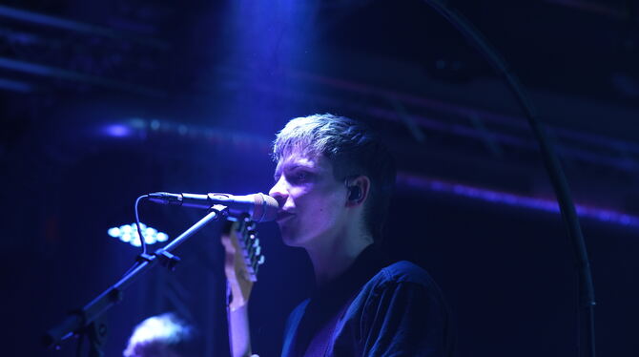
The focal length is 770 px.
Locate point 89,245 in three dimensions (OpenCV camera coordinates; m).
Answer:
(-2.29, 0.67, 7.64)

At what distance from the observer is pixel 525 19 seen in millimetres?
7109

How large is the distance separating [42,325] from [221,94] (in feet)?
11.1

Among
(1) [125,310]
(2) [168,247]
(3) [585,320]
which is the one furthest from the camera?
(1) [125,310]

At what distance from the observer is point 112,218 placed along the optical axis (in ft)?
11.3

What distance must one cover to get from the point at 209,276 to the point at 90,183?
162cm

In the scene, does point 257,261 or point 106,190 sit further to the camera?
point 106,190

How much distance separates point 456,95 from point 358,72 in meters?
1.17

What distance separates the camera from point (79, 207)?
764cm

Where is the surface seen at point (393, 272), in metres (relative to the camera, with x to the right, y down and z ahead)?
(0.24, 0.31, 2.54)

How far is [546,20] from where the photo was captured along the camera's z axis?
707 centimetres

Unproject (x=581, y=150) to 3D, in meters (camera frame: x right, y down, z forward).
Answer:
(3.11, -0.33, 9.14)

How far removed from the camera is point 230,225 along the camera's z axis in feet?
7.63

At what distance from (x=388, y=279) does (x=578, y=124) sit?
6929 millimetres

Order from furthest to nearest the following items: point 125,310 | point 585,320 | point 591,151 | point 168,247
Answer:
point 591,151, point 125,310, point 585,320, point 168,247

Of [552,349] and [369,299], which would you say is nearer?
[369,299]

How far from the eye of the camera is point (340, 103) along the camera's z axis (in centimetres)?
788

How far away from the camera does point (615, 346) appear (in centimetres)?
940

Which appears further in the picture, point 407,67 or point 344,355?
point 407,67

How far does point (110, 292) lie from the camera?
2.31 metres

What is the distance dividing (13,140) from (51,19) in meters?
2.16

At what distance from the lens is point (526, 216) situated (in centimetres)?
867

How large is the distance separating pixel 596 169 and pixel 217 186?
4.83m
